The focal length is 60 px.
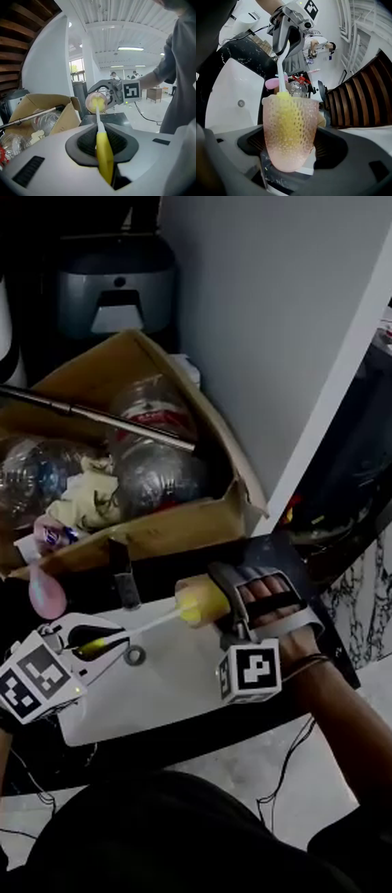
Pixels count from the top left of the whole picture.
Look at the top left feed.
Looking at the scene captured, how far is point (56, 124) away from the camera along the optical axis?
0.820 ft

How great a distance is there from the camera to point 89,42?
1240 millimetres

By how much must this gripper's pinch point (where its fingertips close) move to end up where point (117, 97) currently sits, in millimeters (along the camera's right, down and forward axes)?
(67, -50, 112)

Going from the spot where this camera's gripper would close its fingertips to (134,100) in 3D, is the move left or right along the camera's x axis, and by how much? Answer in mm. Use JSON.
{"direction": "right", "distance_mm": 114}

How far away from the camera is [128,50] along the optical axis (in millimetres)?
2443

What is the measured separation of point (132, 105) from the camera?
269.4 cm

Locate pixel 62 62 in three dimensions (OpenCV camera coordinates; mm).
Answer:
(-507, -492, 666)

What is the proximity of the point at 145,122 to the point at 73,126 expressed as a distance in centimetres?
214.3

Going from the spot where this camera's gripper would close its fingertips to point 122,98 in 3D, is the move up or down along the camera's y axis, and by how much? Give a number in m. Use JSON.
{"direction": "up", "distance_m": 0.048}

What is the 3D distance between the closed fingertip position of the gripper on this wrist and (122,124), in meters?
0.48

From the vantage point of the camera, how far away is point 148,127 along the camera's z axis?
50.09 inches

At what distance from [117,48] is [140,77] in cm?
324.3

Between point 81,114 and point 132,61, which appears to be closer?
point 81,114

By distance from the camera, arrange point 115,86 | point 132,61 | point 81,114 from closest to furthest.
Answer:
point 115,86 < point 81,114 < point 132,61

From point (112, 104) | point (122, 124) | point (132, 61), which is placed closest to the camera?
point (112, 104)

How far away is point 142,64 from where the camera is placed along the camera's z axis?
357.0 cm

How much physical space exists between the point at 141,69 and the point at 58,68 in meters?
6.02

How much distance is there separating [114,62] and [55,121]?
5.16 metres

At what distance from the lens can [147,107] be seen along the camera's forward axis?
2.29 m

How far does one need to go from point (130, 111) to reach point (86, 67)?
7.718ft

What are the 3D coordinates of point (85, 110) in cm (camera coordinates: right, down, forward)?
(-31.0, 30.1, 136.2)

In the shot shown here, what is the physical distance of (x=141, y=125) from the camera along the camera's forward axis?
4.749 ft

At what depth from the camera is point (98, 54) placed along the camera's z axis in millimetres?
2927

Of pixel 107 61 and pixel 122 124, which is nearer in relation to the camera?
pixel 122 124

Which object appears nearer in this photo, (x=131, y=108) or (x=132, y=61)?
(x=131, y=108)

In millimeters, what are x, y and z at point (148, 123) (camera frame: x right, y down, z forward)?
(1617, 845, 1413)

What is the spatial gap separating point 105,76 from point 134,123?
4.80m
